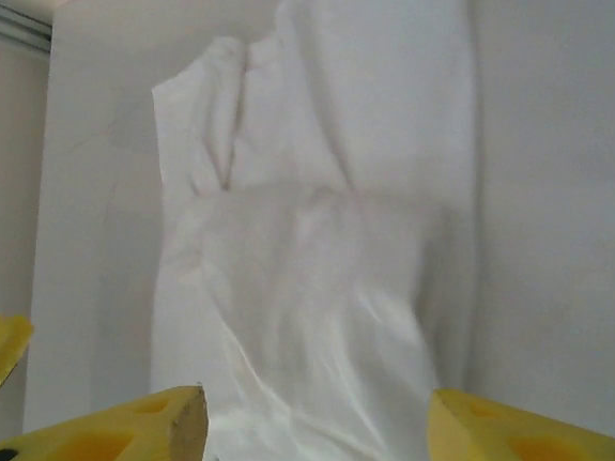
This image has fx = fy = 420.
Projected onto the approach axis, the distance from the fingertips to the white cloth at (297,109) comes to 22.7 centimetres.
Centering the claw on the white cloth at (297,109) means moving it 1.3 centimetres left and 3.4 centimetres up.
